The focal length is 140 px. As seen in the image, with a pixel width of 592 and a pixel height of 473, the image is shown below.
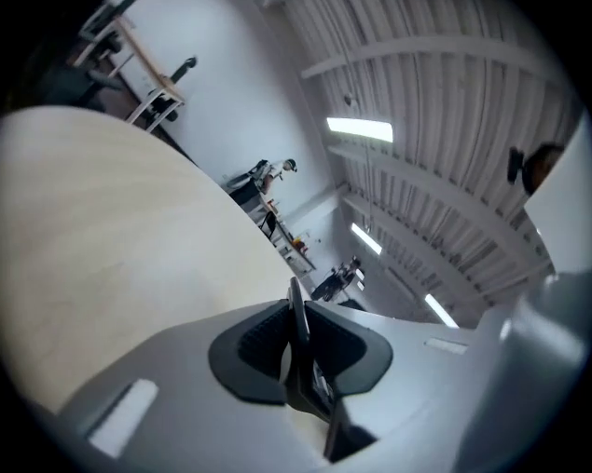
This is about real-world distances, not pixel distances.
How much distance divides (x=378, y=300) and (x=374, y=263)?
135.8cm

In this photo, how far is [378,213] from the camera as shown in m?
3.305

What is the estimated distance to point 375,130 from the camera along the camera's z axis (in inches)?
52.49

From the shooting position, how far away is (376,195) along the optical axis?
318.7 centimetres

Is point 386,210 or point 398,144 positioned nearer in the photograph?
point 398,144

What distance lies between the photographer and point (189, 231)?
23.8 cm

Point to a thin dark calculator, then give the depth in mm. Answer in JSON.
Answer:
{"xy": [297, 344], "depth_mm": 79}

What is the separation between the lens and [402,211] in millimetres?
2689

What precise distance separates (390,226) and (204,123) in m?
4.439

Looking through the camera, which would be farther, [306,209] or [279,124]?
[306,209]

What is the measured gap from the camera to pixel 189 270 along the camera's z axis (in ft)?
0.606

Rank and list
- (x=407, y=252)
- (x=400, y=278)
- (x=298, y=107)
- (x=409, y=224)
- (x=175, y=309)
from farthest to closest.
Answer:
(x=400, y=278)
(x=407, y=252)
(x=409, y=224)
(x=298, y=107)
(x=175, y=309)

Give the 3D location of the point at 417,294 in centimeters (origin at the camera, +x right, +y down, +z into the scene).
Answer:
(384.9, 188.0, 348.9)

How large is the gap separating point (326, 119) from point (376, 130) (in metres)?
1.862

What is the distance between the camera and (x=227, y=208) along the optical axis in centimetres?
51.5

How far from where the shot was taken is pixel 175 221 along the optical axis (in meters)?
0.213

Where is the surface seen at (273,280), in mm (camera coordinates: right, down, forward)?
(-79, 158, 485)

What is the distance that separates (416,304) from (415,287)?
62.2cm
